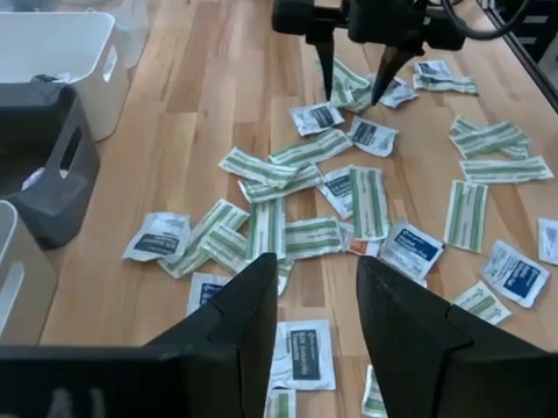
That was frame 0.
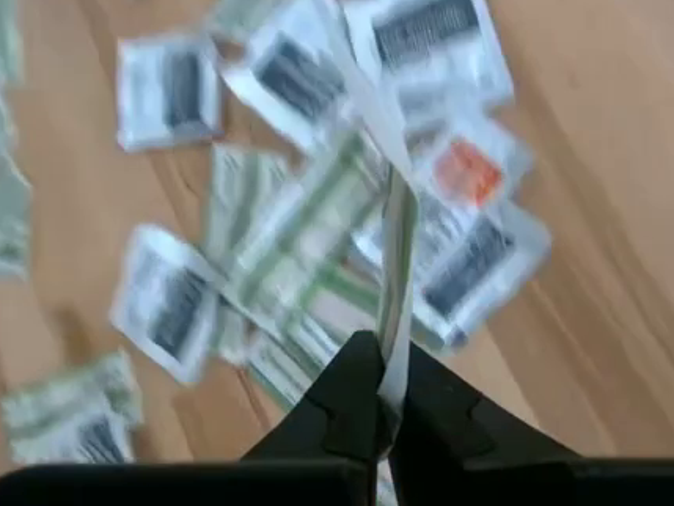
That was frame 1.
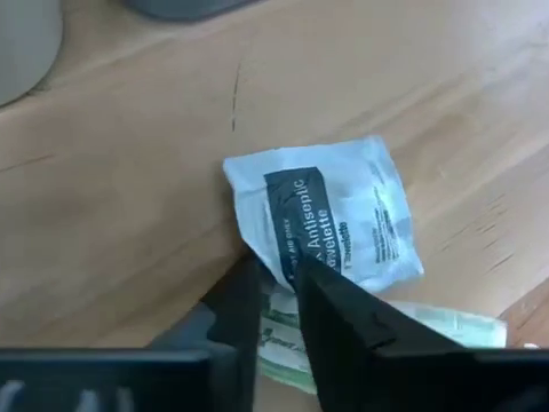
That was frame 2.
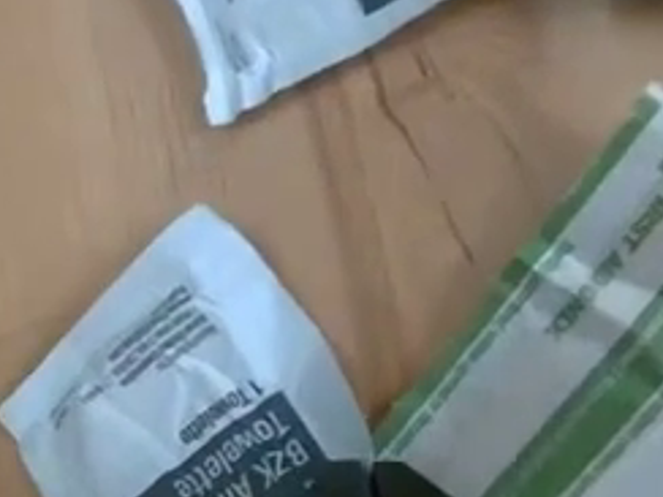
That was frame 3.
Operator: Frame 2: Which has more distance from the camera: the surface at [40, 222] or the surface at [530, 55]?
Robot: surface at [530, 55]
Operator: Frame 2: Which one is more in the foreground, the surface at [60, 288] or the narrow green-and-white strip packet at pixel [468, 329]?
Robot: surface at [60, 288]
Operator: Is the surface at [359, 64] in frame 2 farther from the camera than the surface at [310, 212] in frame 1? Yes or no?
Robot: no
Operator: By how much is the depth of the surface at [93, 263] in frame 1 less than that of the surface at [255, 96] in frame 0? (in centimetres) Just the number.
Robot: 23.9
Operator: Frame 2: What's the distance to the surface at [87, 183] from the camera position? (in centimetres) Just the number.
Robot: 9.7
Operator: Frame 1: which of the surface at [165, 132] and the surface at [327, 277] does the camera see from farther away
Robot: surface at [165, 132]
